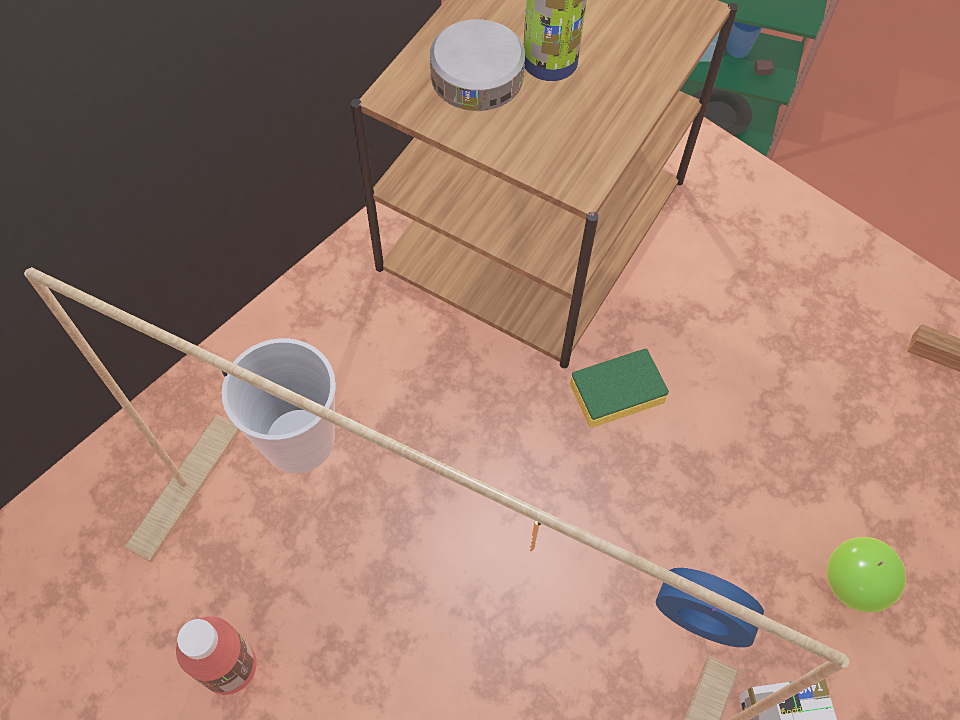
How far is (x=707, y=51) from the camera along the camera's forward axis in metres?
2.078

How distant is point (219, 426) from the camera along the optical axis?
3.300ft

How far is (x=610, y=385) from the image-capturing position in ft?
3.334

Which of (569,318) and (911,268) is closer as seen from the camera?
(569,318)

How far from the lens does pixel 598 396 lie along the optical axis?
101.0 centimetres

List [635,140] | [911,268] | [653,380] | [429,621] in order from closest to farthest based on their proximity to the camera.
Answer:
[635,140], [429,621], [653,380], [911,268]

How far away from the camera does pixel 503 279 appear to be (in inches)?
43.24

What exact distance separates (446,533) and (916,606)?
1.515 ft

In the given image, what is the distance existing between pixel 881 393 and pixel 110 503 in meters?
0.816

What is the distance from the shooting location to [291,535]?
96.5cm

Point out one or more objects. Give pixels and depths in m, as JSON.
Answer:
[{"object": "sponge", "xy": [618, 387], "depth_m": 1.015}, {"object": "can", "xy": [477, 65], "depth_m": 0.851}]

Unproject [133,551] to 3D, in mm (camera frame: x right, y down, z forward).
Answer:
(-338, 187, 945)

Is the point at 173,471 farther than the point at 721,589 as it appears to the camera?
Yes

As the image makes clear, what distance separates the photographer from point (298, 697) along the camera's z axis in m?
0.893

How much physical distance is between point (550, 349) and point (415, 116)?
31.0cm

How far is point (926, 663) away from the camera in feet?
2.999

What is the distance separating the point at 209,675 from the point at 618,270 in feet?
1.990

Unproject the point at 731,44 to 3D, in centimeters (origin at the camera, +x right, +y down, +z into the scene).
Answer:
(54.1, -67.9, 208.6)
